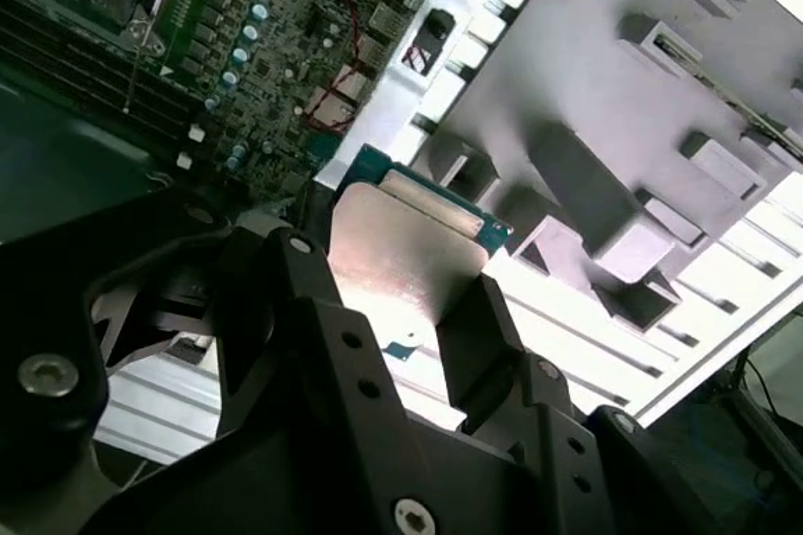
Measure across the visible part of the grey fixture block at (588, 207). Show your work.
Real span ≈ 3.0 cm
Edge pixels: (572, 223), (618, 180)
Span in pixels = sqrt((618 - 572)^2 + (223 - 180)^2) = 63 px
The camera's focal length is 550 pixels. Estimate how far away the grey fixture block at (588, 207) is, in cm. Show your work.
Distance from the camera = focal length * real span / span in pixels = 550 * 3.0 / 63 = 26.2 cm
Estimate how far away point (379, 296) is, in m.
0.151
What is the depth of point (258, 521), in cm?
6.4
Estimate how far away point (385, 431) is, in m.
0.073
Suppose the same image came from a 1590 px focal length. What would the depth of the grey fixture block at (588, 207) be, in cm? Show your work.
Distance from the camera = focal length * real span / span in pixels = 1590 * 3.0 / 63 = 75.7 cm
